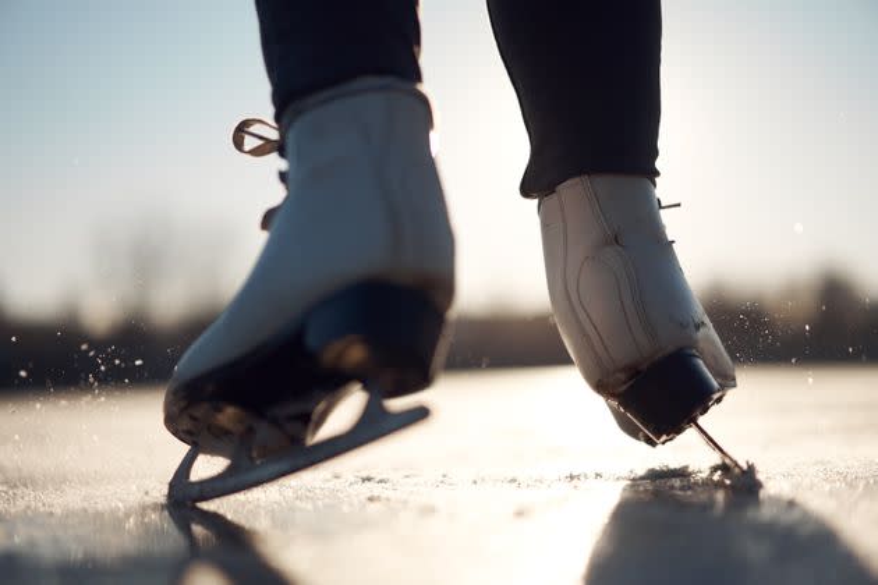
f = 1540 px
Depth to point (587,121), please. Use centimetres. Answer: 106.8cm
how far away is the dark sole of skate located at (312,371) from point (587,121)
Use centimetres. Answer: 30.4cm
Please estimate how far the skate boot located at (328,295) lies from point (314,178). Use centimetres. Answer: 7.9cm
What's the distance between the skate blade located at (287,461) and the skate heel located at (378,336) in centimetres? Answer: 12.7cm
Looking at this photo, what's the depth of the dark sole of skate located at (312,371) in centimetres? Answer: 88.1cm
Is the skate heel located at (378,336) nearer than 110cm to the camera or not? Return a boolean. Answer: true
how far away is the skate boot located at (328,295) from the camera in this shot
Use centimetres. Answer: 86.1cm
